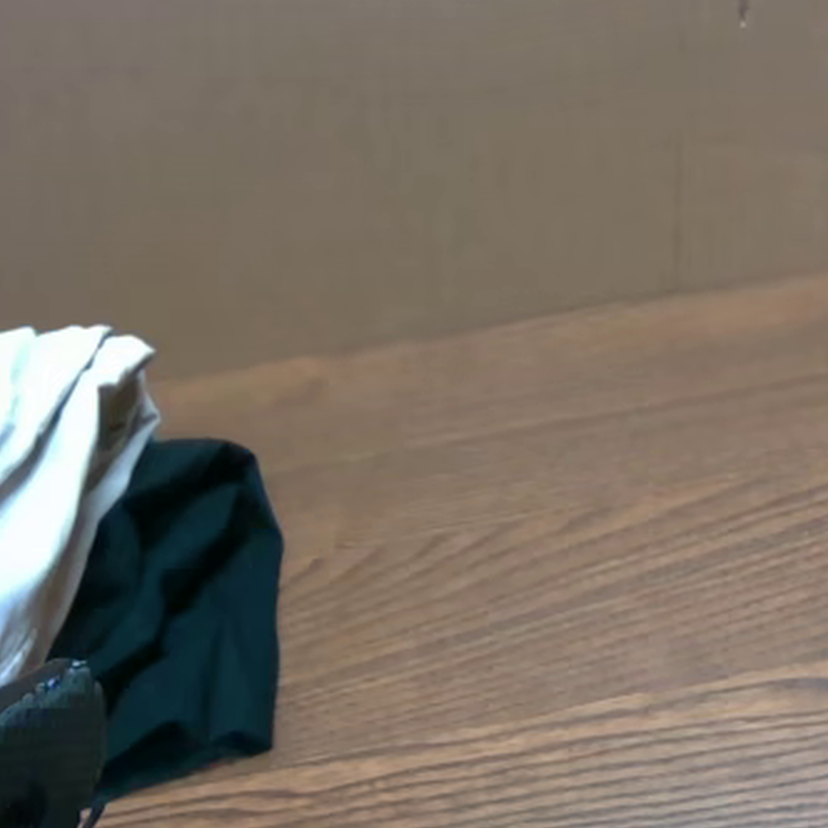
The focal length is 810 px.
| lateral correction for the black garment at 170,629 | left |
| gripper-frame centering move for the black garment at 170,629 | left: 131 mm; down: 152 mm |
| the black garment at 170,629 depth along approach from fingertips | 190 mm |
